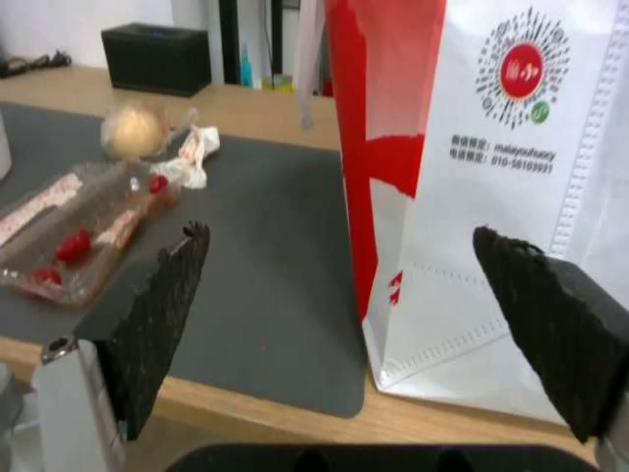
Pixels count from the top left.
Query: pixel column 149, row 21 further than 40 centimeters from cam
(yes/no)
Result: yes
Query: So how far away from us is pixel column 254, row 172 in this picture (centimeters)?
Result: 50.5 centimeters
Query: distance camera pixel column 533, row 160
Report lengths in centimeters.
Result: 18.5 centimeters
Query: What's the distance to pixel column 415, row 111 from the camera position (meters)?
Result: 0.195 meters
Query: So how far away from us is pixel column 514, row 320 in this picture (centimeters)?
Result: 10.1 centimeters
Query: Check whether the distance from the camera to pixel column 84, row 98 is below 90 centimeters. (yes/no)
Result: yes
